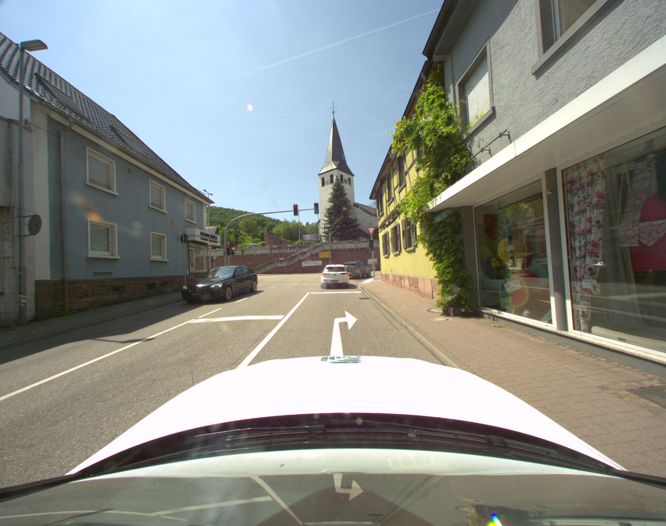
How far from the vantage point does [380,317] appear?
22.3 ft

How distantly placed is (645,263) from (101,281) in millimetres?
14792

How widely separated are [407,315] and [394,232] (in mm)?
8168

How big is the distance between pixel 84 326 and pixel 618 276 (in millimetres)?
11953

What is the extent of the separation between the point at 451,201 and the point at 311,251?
128ft

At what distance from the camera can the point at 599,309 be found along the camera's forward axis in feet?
12.9

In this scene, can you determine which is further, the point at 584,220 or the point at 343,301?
the point at 343,301

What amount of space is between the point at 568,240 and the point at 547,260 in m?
0.40

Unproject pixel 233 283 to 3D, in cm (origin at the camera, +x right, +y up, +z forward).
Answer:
(-494, -101, 1178)

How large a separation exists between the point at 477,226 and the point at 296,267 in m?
39.5

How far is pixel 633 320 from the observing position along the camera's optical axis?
3847mm

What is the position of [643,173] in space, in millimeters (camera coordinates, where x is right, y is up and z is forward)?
(3941, 1121, 3212)

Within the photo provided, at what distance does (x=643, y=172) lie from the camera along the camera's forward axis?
10.5 ft

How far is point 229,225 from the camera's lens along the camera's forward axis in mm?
22945

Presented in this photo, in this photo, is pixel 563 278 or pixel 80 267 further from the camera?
pixel 80 267

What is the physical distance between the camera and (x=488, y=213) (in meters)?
6.11

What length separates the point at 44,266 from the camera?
785 cm

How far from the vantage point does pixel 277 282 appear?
20.4 metres

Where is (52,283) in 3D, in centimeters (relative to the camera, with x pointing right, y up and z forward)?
(-914, -70, 799)

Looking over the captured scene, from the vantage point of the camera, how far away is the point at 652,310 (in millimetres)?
3918

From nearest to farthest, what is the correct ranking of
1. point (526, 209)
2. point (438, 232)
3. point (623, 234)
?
point (623, 234) → point (526, 209) → point (438, 232)

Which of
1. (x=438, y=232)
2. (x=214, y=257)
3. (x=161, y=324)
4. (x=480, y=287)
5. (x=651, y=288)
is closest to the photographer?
(x=651, y=288)

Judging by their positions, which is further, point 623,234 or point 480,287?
point 480,287
